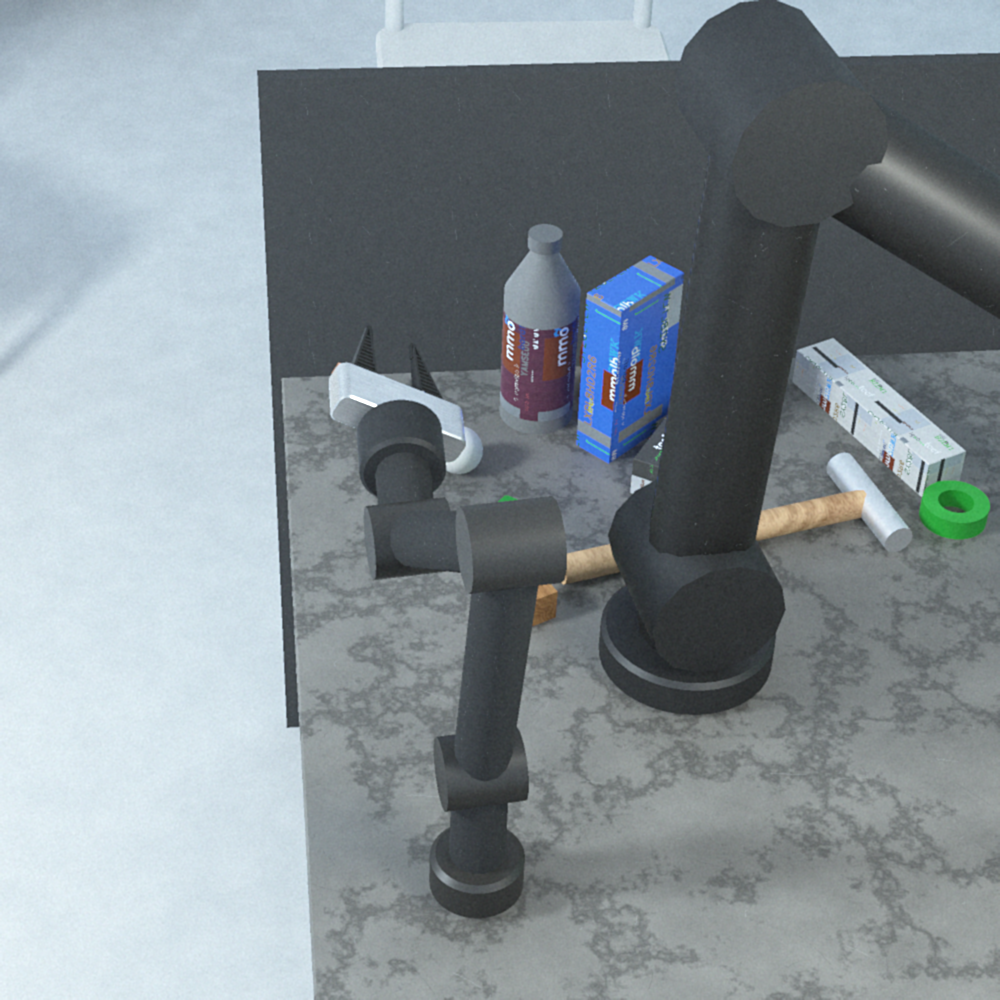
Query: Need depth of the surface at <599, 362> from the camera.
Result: Roughly 1.86 meters from the viewpoint.
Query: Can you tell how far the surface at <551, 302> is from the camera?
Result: The depth is 1.86 meters.
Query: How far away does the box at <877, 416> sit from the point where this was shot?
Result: About 1.92 meters.
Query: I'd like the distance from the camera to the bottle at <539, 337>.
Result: It's roughly 1.88 meters from the lens.
